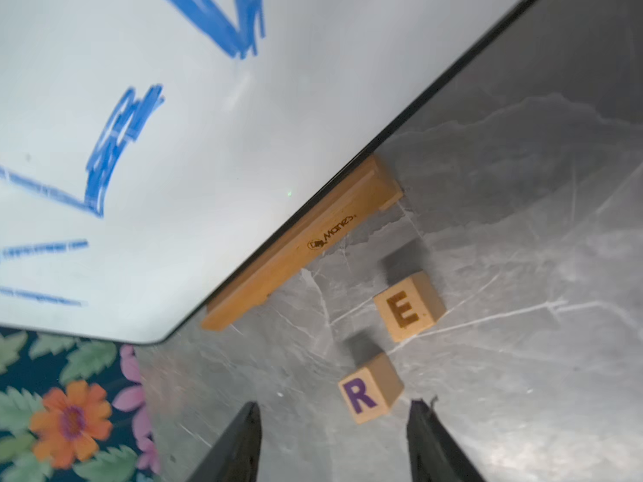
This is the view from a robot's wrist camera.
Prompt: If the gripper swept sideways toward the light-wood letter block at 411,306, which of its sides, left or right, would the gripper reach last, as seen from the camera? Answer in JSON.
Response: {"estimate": "right"}

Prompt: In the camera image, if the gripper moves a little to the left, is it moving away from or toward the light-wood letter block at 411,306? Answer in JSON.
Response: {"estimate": "away from"}

